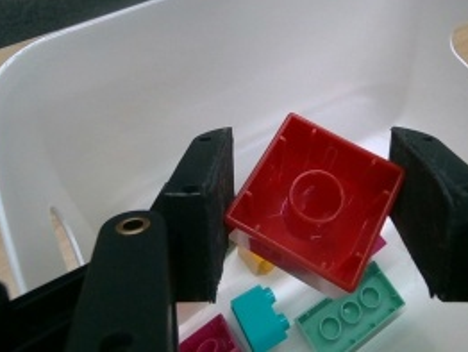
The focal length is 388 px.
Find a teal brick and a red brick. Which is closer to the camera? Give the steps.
Teal brick: pixel (257, 317), depth ≈ 21.2 cm
Red brick: pixel (315, 209), depth ≈ 10.0 cm
Depths: 10.0 < 21.2
Closer to the camera: red brick
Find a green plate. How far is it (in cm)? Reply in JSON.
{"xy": [352, 313], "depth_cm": 23.5}
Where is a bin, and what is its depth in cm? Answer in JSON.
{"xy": [163, 22], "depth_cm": 17.9}
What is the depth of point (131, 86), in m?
0.197
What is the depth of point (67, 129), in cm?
18.6
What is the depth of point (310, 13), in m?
0.233
